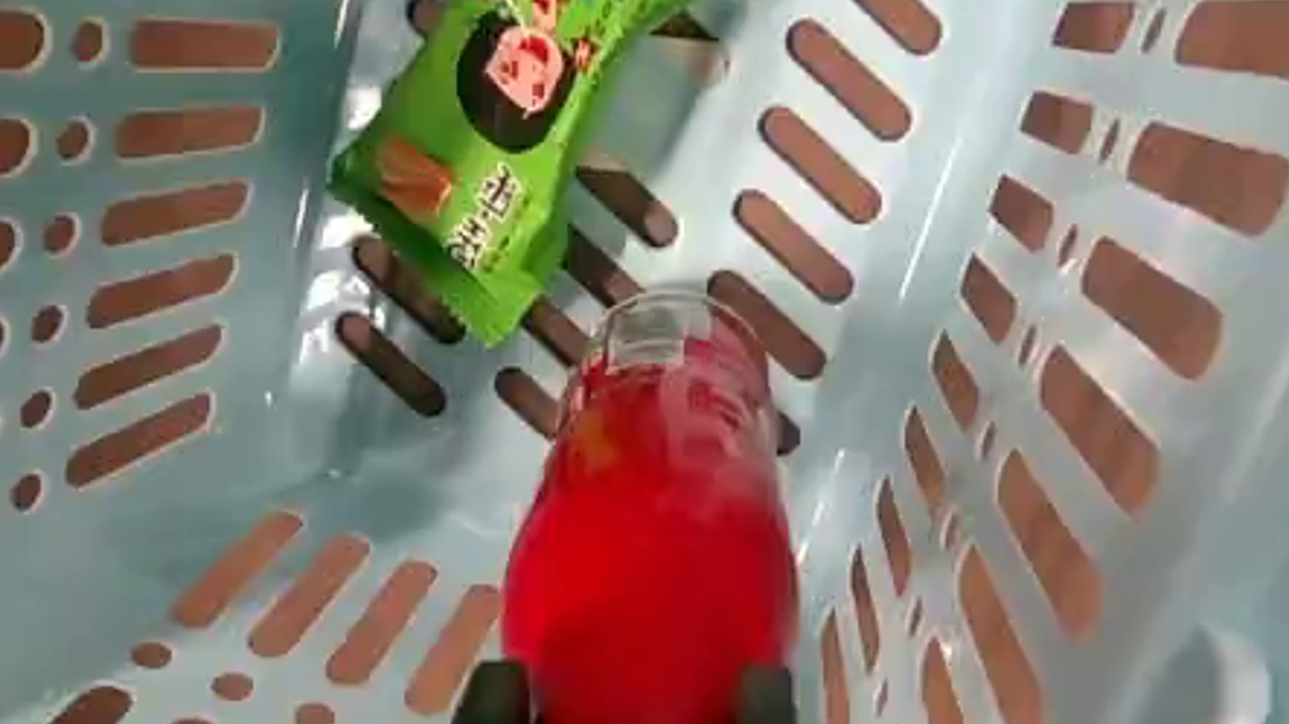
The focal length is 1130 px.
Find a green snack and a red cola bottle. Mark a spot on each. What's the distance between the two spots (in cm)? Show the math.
Green snack: at (548, 42), depth ≈ 24.3 cm
Red cola bottle: at (641, 580), depth ≈ 16.2 cm
Offset in the image plane ≈ 10.1 cm
Depth offset = 24.3 - 16.2 = 8.1 cm
Distance = √(offset in the image plane² + depth offset²) = √(10.1² + 8.1²) = 12.9 cm
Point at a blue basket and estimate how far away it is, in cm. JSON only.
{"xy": [27, 1], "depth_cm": 19.1}
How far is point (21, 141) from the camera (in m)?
0.20
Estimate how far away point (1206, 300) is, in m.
0.14
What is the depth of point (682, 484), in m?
0.18
